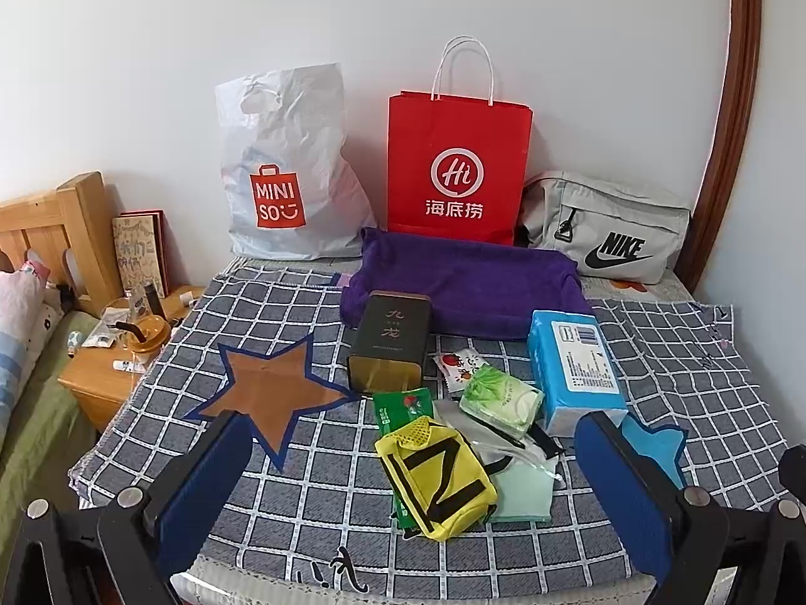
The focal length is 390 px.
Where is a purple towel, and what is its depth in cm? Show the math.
Pixel: (462, 283)
Edges: (350, 277), (586, 298)
Size in pixels = √((586 - 350)² + (298 - 277)²) = 237 px
Actual size ≈ 35.8 cm
Distance from the camera = focal length × actual size / size in pixels = 390 × 35.8 / 237 = 58.9 cm
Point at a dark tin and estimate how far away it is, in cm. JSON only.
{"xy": [390, 342], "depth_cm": 40.8}
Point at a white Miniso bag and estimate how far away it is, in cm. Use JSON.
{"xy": [286, 169], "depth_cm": 51.5}
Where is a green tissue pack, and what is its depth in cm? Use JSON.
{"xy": [503, 399], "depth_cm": 37.5}
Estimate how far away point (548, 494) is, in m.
0.32
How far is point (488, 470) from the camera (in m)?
0.33
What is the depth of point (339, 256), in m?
0.64
